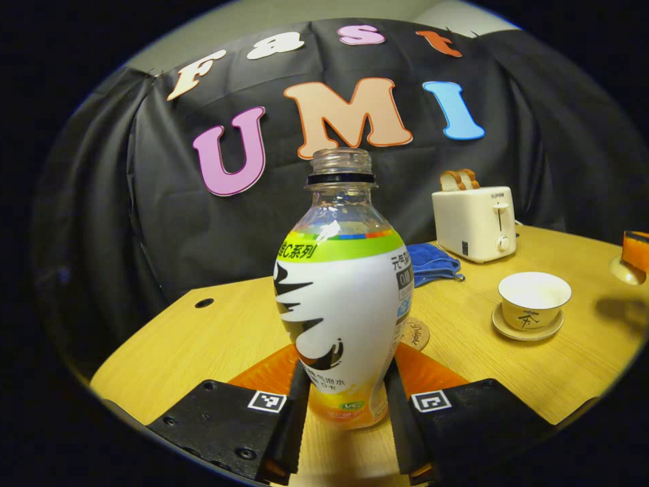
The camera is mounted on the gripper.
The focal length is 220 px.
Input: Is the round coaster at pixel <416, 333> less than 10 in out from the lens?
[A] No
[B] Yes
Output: [B]
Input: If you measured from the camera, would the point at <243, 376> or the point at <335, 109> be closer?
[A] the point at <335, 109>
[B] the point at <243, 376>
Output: [B]
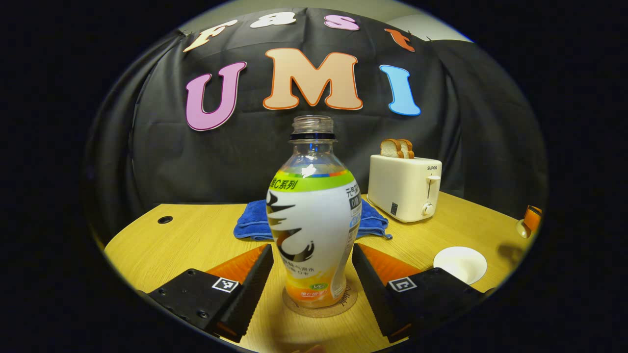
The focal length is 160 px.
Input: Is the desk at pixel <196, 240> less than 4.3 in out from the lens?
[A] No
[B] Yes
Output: [A]
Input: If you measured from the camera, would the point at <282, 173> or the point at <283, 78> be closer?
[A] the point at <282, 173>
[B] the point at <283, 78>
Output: [A]
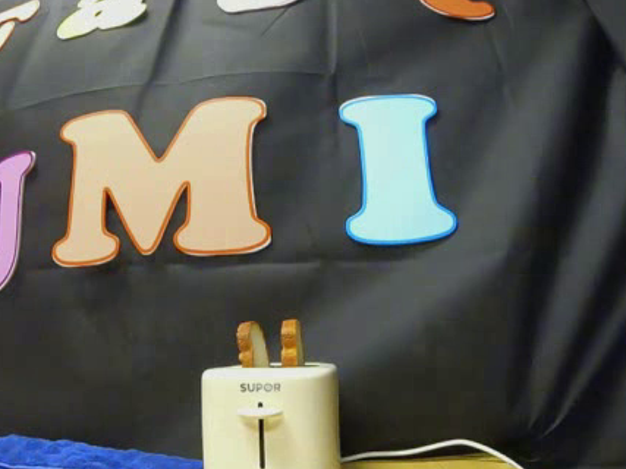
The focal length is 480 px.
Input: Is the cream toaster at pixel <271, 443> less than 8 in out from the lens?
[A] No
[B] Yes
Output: [A]
